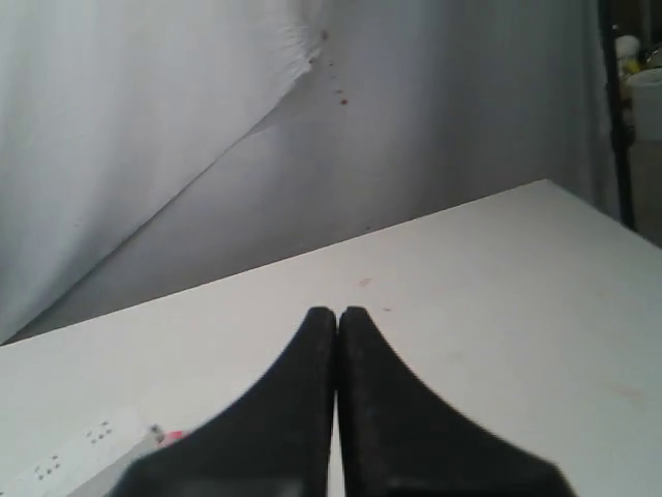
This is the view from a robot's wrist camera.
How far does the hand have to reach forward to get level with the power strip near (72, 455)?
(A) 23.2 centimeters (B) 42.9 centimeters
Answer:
(A)
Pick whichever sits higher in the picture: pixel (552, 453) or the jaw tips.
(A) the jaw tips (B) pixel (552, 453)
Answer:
(A)
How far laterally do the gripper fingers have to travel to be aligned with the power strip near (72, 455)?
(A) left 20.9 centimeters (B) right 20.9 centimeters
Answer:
(A)
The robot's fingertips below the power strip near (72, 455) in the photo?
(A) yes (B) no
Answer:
(B)
